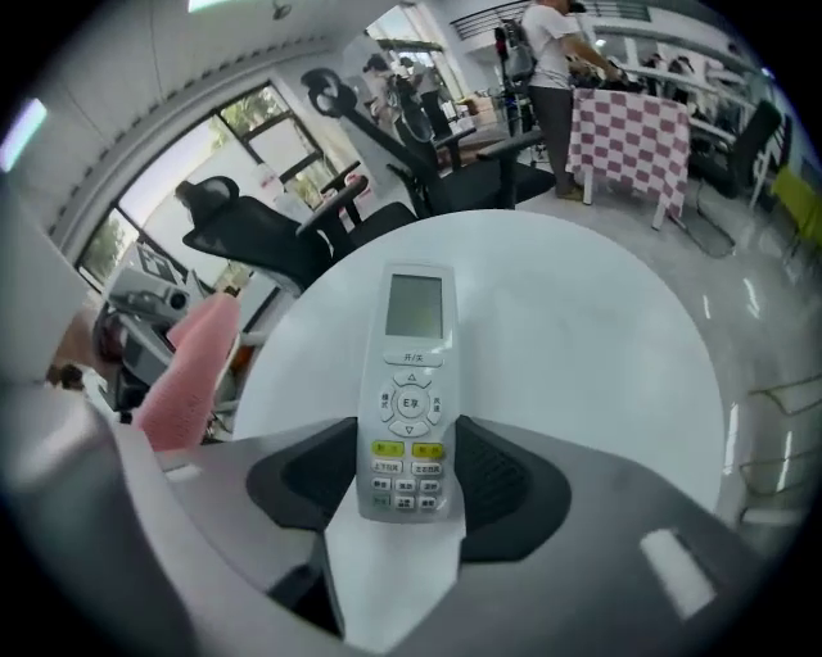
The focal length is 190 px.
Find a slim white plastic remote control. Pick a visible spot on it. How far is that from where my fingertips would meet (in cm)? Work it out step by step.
Where the fingertips would meet: pixel (396, 417), depth ~ 10.7 cm
Slim white plastic remote control: pixel (409, 393), depth ~ 9.2 cm
Forward = object depth - fingertip depth = 9.2 - 10.7 = -1.5 cm
Right of the fingertips ~ 0.7 cm
Down from the fingertips ~ -2.1 cm
Straight-line distance = sqrt(forward**2 + right**2 + down**2) = sqrt((-1.5)**2 + 0.7**2 + (-2.1)**2) = 2.7 cm
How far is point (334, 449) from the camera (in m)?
0.069
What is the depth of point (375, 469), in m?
0.081
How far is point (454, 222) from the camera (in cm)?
22.7
